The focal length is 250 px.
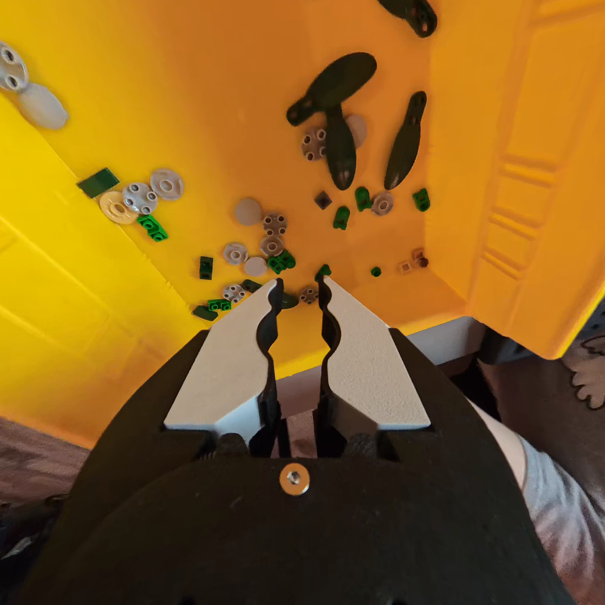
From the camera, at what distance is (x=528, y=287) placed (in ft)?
0.409

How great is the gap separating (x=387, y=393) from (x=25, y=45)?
0.181m

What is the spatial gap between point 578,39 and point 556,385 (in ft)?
1.566

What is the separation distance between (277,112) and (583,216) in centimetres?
13.4

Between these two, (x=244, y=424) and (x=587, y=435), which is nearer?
(x=244, y=424)

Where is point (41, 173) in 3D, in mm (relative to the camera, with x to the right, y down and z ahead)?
(-113, -56, 110)

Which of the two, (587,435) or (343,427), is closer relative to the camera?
(343,427)

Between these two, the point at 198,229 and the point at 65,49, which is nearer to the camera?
the point at 65,49

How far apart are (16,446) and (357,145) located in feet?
7.568

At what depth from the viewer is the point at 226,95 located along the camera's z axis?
11.7 cm

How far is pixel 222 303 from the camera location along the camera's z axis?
0.187 meters

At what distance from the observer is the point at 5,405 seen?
0.080 metres

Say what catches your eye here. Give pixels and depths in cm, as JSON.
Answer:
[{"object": "tan round plate", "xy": [117, 207], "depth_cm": 13.8}, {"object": "grey round plate", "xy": [315, 143], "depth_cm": 13.3}, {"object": "yellow bin", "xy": [491, 137], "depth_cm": 11.0}, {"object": "dark green tile", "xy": [98, 183], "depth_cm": 12.6}]

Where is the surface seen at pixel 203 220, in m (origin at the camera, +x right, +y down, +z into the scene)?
(-0.059, -0.049, 0.151)

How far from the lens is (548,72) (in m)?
0.084

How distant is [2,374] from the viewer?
0.264 ft

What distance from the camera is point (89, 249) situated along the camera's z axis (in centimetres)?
12.2

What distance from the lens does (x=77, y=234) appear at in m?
0.118
